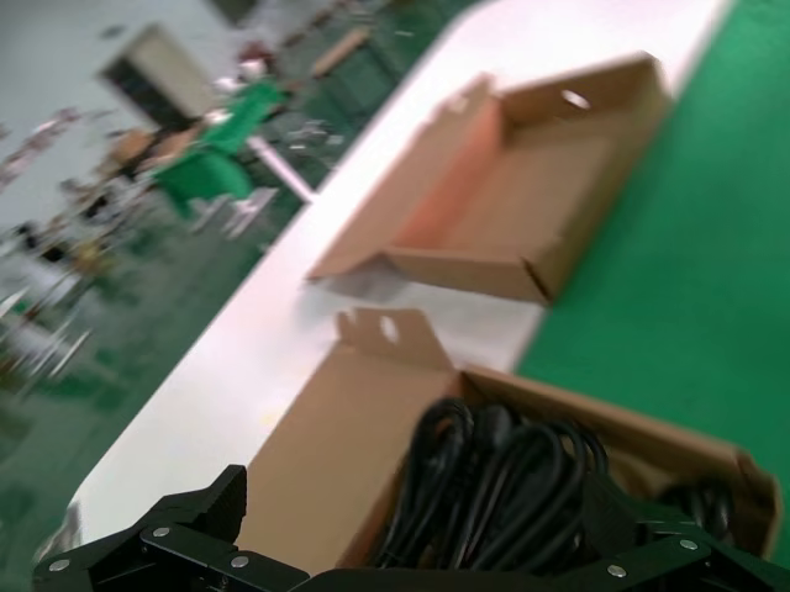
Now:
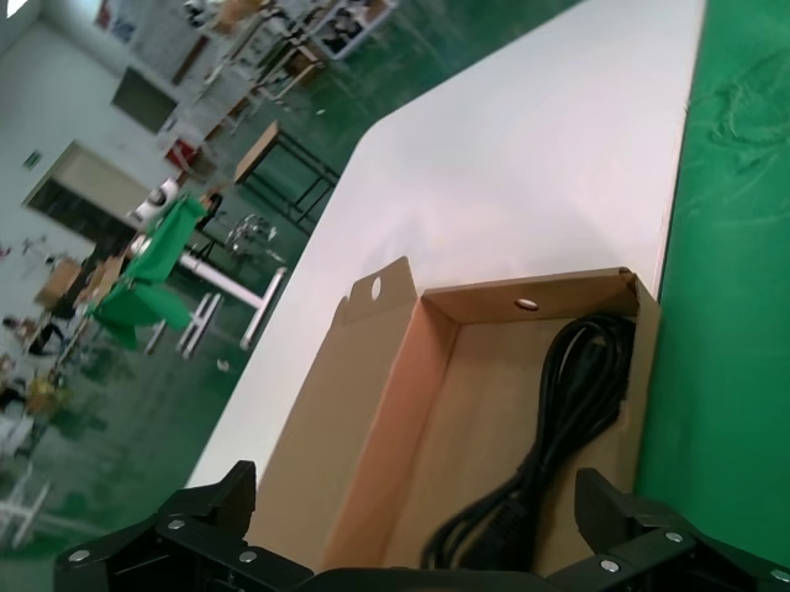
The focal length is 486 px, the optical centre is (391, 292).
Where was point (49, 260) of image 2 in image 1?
[114, 134]
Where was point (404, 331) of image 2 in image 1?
[469, 114]
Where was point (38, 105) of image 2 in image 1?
out of view
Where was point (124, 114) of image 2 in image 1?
[208, 2]
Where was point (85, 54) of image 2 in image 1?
out of view
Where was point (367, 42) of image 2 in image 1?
out of view
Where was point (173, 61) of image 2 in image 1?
out of view
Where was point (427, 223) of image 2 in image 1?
[496, 71]
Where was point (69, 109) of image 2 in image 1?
out of view
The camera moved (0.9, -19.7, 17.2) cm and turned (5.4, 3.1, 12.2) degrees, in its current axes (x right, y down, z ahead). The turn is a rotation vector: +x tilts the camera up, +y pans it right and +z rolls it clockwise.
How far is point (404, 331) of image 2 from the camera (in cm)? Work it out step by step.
Same point in image 1: (469, 114)
Lens distortion: small
Corrected for the turn = (469, 114) rotated by (-5.4, -3.1, -12.2) degrees = (407, 156)
Parallax in y = 156 − 331 = -175 px
Pixels from centre = 156 − 292 = -136 px
Depth = (focal length × move down − pixels from centre × move ahead) ÷ parallax = (486 × (-19.7) − (-136) × 17.2) ÷ (-175) = (-9574.2 − (-2339.2)) ÷ (-175) = -7235 ÷ (-175) = 41.3 cm
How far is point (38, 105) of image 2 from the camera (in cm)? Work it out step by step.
Same point in image 1: out of view, so can't triangulate
Depth ≈ 475.3 cm
